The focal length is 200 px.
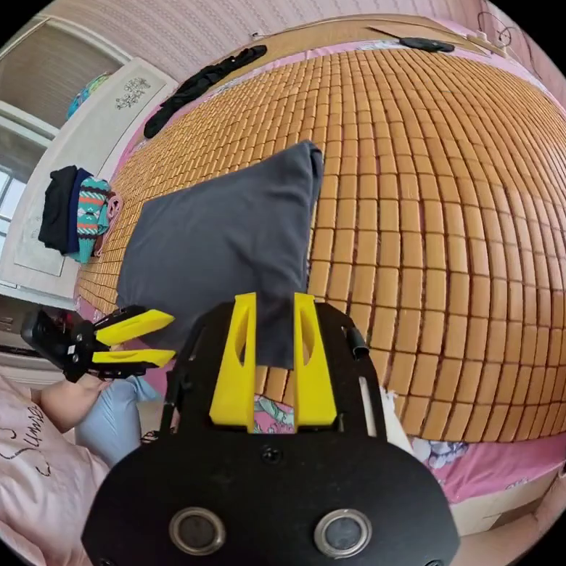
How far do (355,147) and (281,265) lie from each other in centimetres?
19.4

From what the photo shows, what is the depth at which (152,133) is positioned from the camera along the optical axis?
71.6 centimetres

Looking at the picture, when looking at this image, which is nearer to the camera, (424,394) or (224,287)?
(424,394)

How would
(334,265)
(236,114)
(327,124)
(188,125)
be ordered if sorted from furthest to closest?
(188,125)
(236,114)
(327,124)
(334,265)

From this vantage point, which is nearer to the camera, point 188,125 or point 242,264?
point 242,264

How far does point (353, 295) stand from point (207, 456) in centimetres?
17.0

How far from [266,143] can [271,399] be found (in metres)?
0.381

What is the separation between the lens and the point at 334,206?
0.213m

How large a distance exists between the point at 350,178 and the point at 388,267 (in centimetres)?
11.5

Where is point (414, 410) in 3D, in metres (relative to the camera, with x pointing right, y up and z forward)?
(0.115, -0.106, 0.132)

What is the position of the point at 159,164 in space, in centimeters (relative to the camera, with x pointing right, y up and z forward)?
(-37.3, 37.3, 49.7)

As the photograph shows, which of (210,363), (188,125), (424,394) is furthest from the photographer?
(188,125)

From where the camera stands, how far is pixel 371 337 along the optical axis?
16.6cm

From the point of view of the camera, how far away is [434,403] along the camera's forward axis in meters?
0.127

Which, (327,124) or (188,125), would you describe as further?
(188,125)

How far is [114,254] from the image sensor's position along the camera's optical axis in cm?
47.5

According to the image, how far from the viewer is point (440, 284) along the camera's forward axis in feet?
0.491

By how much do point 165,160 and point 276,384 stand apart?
2.155ft

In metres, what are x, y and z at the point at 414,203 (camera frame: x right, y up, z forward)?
(0.135, 0.082, 0.176)

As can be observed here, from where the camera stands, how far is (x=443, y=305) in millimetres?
145

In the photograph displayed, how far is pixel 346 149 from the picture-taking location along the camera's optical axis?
0.234m

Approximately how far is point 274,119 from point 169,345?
0.438 meters

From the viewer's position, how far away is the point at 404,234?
17.5 cm
